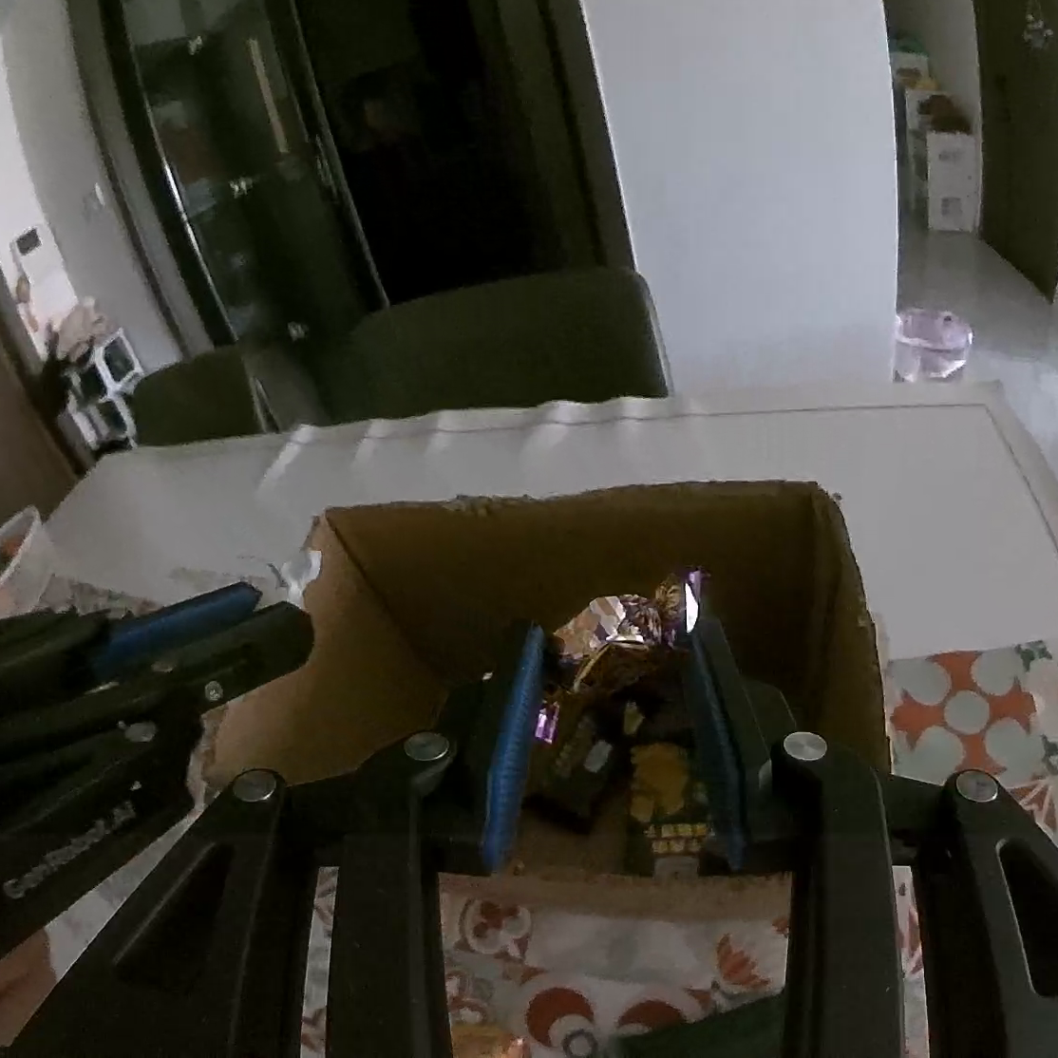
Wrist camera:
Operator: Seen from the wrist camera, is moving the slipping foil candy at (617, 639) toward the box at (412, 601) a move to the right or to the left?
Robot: left
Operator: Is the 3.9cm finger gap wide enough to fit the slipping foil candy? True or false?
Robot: true
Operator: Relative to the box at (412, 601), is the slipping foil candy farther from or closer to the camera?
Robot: closer
